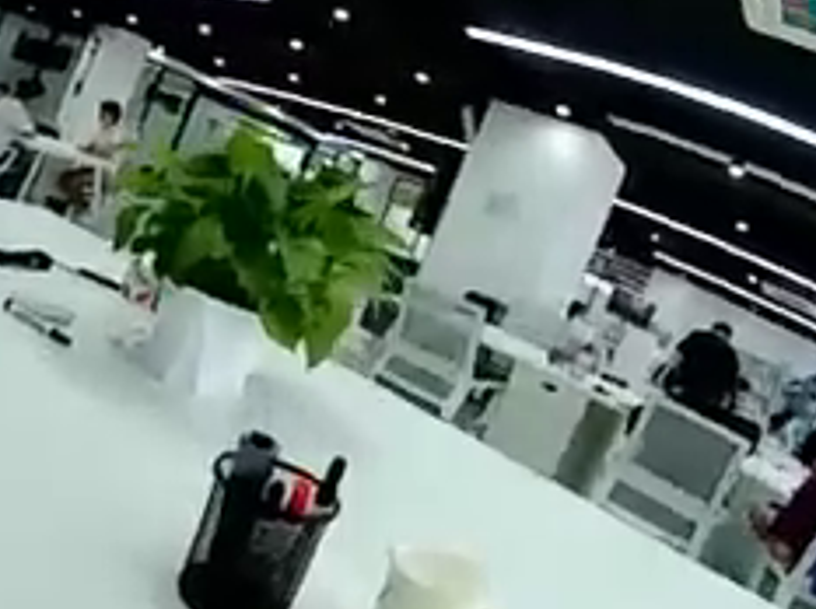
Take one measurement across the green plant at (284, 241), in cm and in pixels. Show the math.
True size ≈ 32.7 cm
Opposite edges: (144, 162), (373, 291)
Apparent size = √((373 − 144)² + (291 − 162)²) = 263 px
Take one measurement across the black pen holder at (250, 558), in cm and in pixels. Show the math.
True size ≈ 7.5 cm
Opposite edges: (198, 528), (309, 562)
Apparent size = √((309 − 198)² + (562 − 528)²) = 116 px
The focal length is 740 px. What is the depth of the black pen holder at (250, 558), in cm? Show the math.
Depth = focal length × true size ÷ apparent size = 740 × 7.5 ÷ 116 = 47.8 cm
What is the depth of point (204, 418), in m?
0.858
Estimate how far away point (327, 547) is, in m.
0.651
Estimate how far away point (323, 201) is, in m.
0.877
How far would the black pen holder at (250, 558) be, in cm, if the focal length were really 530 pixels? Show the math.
Depth = focal length × true size ÷ apparent size = 530 × 7.5 ÷ 116 = 34.3 cm
